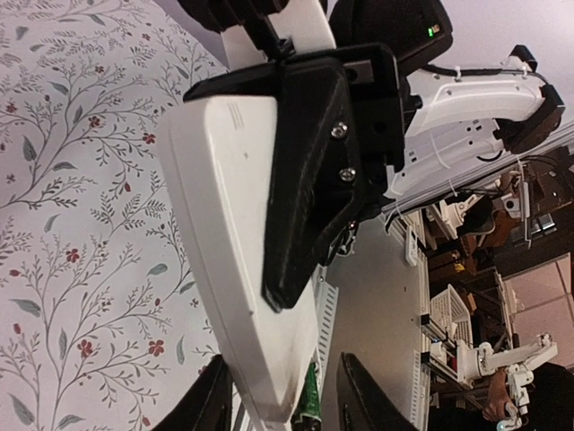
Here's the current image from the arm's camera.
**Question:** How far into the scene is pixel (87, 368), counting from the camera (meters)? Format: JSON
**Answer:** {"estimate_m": 0.212}

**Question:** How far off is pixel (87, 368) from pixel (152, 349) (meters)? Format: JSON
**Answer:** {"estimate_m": 0.071}

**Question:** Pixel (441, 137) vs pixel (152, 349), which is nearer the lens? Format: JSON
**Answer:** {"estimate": "pixel (152, 349)"}

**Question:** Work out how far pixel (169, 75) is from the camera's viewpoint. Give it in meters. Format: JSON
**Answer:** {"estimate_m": 0.424}

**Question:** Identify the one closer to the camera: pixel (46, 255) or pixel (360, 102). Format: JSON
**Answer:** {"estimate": "pixel (360, 102)"}

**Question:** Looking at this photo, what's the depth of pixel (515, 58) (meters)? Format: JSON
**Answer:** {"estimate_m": 0.237}

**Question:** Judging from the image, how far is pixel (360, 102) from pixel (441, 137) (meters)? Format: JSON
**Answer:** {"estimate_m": 0.319}

